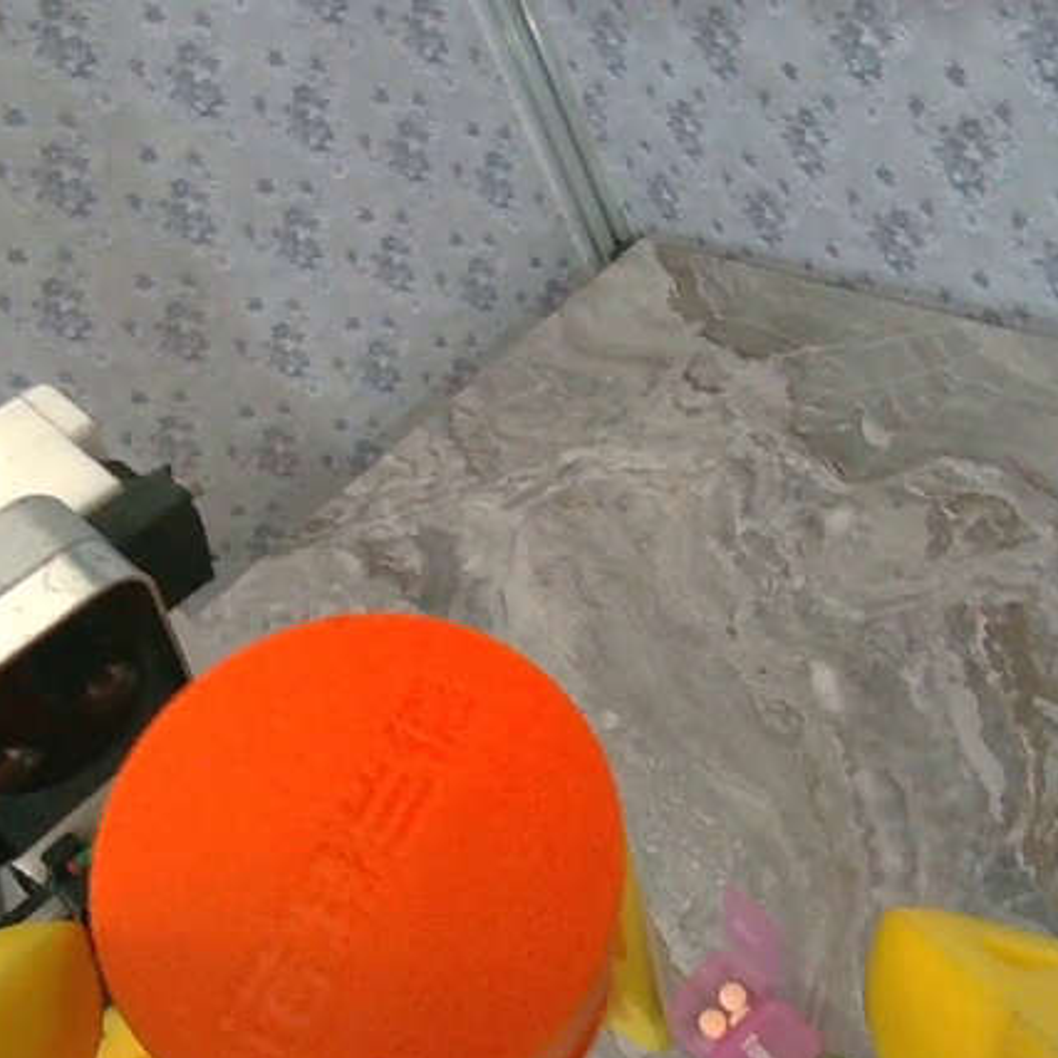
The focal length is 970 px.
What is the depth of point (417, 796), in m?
0.086
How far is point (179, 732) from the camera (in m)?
0.090
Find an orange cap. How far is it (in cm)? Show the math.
Pixel: (360, 848)
Opposite edges: (92, 883), (620, 883)
Size in the image = 620 - 92 = 528 px
Actual size ~ 4.5 cm
Depth = focal length * actual size / size in the image = 970 * 4.5 / 528 = 8.3 cm
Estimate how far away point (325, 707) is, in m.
0.091
